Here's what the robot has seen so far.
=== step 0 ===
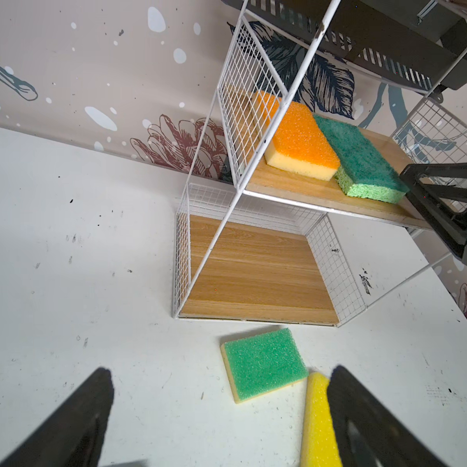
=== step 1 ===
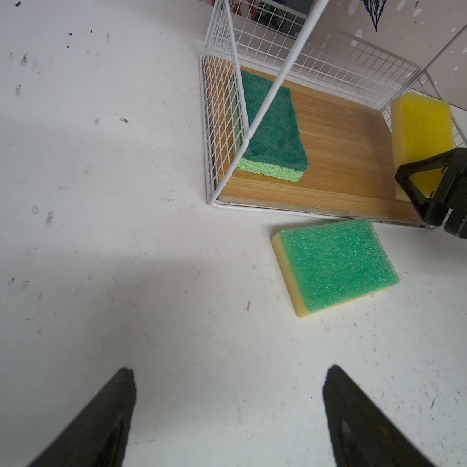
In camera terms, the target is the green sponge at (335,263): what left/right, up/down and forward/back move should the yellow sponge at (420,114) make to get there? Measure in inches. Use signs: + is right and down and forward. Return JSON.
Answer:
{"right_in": -4.9, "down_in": 6.0, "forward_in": -2.5}
